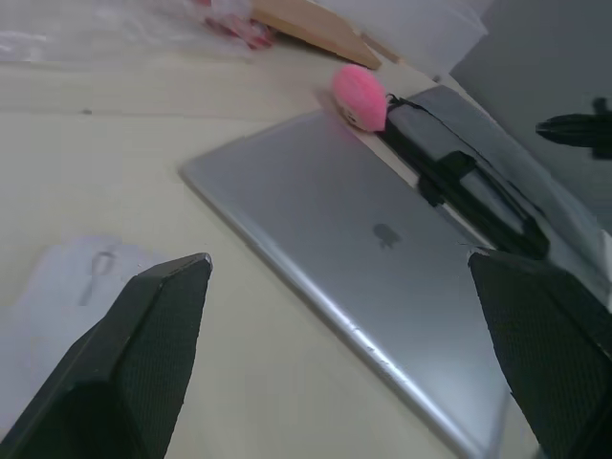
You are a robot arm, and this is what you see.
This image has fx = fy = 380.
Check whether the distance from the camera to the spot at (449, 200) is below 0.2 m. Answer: No
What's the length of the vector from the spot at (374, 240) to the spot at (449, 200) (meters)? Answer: About 0.182 m
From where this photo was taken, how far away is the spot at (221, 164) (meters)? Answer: About 0.328 m
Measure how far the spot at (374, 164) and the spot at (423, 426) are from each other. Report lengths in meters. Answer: About 0.290 m
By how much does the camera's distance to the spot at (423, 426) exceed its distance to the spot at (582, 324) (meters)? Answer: About 0.193 m
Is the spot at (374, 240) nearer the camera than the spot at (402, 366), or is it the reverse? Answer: The spot at (402, 366)
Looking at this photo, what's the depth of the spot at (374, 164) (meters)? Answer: About 0.454 m
